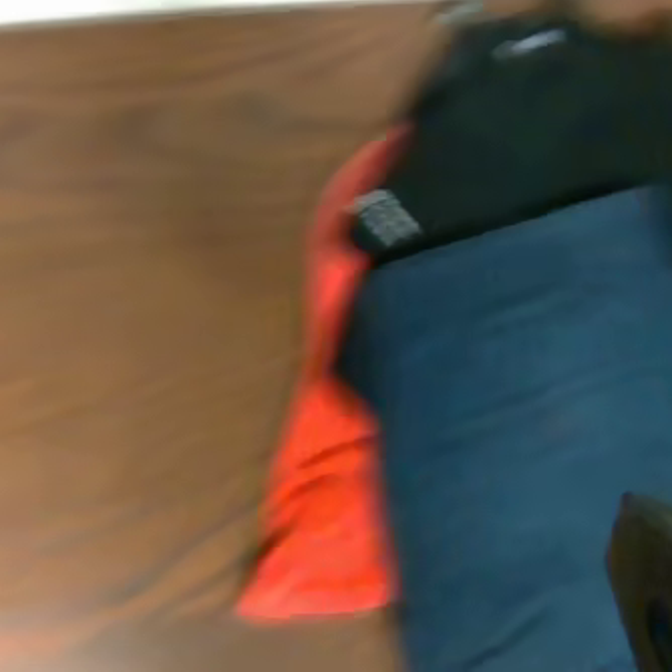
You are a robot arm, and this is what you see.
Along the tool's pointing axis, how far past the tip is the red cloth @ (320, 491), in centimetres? 21.0 cm
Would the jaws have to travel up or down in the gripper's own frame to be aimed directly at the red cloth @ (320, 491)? down
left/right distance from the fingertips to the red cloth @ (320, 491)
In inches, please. 0.7 in to the right
